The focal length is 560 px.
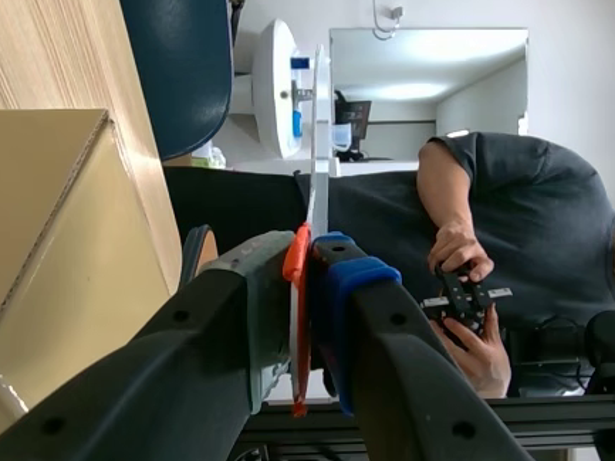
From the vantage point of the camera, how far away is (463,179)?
94.6cm

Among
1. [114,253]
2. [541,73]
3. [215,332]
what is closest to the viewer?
[215,332]

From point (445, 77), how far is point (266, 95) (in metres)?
1.178

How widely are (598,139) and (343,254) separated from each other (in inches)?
106.48

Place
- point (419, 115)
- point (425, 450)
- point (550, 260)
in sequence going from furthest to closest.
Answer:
point (419, 115) → point (550, 260) → point (425, 450)

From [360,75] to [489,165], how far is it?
2.130 m

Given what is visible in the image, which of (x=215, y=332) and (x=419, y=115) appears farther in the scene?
(x=419, y=115)

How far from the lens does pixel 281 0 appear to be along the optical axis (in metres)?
2.492

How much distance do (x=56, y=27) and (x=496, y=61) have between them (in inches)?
104.81

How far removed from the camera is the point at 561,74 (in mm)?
2415

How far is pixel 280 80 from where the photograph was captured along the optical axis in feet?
7.427

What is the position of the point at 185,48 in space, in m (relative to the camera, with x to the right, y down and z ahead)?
(-0.117, -0.176, 0.552)

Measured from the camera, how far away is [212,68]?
58.3 centimetres

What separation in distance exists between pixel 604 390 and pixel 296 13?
2.119 m

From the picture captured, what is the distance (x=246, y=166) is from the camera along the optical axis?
8.054 ft

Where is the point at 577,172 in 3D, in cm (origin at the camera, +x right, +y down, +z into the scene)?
(50.5, -11.0, 99.9)

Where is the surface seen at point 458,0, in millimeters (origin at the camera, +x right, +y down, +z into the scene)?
(667, -1021, 2419)

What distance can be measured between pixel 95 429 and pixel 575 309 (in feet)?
3.576

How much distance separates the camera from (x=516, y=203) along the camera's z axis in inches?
39.29

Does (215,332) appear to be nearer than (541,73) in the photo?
Yes

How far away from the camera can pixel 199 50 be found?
56.3 centimetres

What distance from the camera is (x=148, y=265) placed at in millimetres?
211

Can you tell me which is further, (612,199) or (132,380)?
(612,199)
